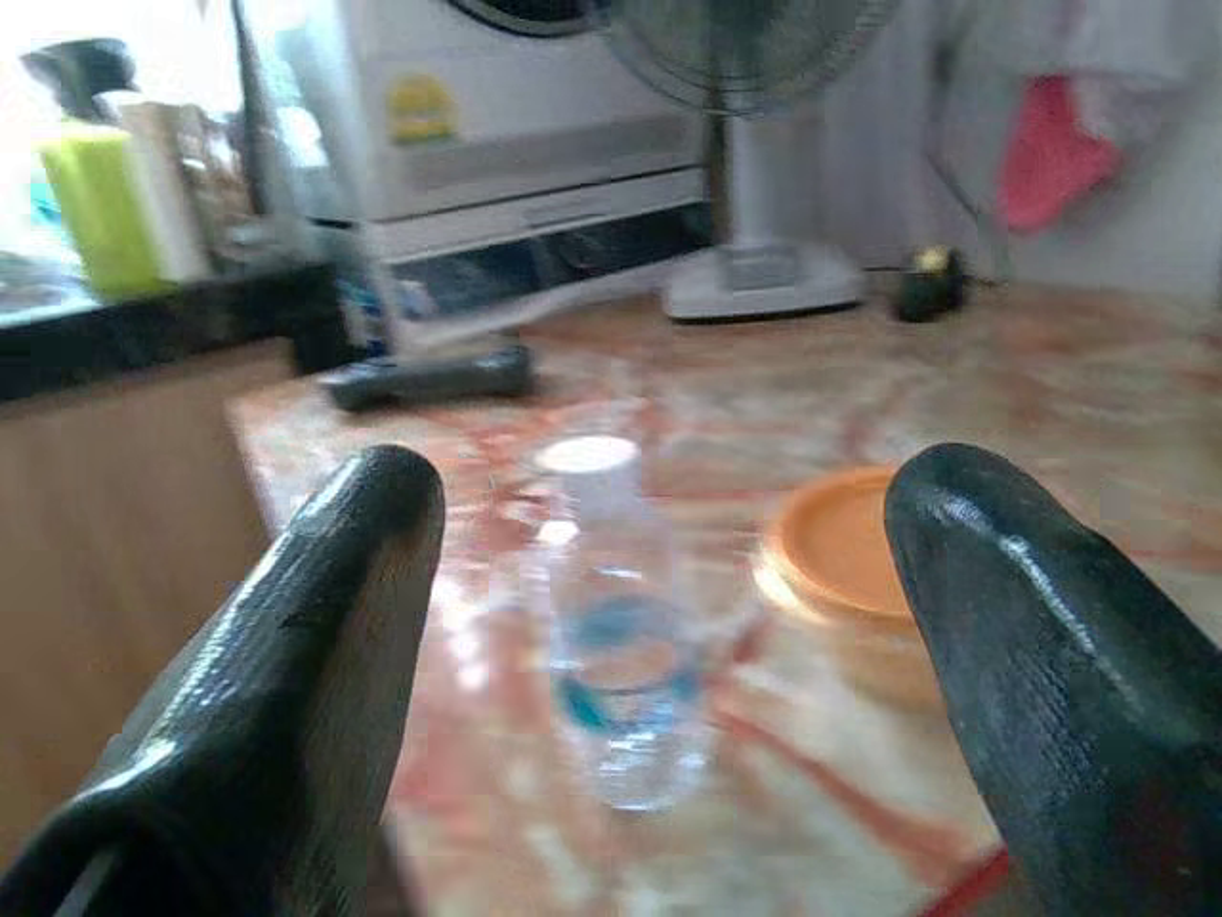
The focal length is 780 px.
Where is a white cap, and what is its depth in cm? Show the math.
Location: (596, 469)
Endpoints: (556, 475), (640, 475)
Apparent size = 640 - 556 = 84 px
Physical size ≈ 2.7 cm
Depth = focal length × physical size / apparent size = 780 × 2.7 / 84 = 25.1 cm
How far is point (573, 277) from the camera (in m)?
1.204
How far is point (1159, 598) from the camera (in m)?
0.067
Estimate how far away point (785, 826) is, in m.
0.264
